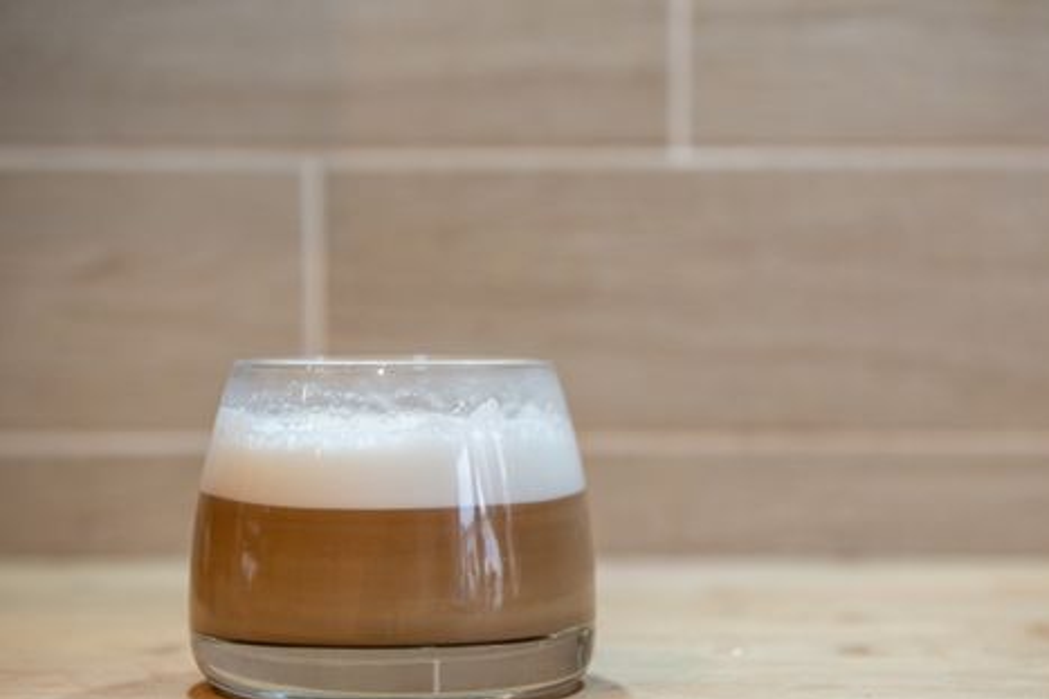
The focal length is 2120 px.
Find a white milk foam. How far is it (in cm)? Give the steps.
Pixel: (389, 459)
Edges: (205, 459), (578, 459)
Size in the image = 578 − 205 = 373 px
Actual size ≈ 8.3 cm
Distance from the camera = focal length × actual size ÷ size in the image = 2120 × 8.3 ÷ 373 = 47.2 cm
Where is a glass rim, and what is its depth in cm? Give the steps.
Pixel: (389, 362)
Edges: (234, 362), (549, 362)
Size in the image = 549 − 234 = 315 px
Actual size ≈ 7.0 cm
Distance from the camera = focal length × actual size ÷ size in the image = 2120 × 7.0 ÷ 315 = 47.1 cm
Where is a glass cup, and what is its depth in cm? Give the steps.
Pixel: (391, 533)
Edges: (194, 538), (589, 533)
Size in the image = √((589 − 194)² + (538 − 533)²) = 395 px
Actual size ≈ 8.8 cm
Distance from the camera = focal length × actual size ÷ size in the image = 2120 × 8.8 ÷ 395 = 47.2 cm
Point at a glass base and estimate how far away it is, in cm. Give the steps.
Pixel: (398, 670)
Edges: (201, 670), (587, 666)
Size in the image = √((587 − 201)² + (670 − 666)²) = 386 px
Actual size ≈ 8.7 cm
Distance from the camera = focal length × actual size ÷ size in the image = 2120 × 8.7 ÷ 386 = 47.8 cm
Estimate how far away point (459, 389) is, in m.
0.47
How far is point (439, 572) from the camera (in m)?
0.47
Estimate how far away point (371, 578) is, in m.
0.46
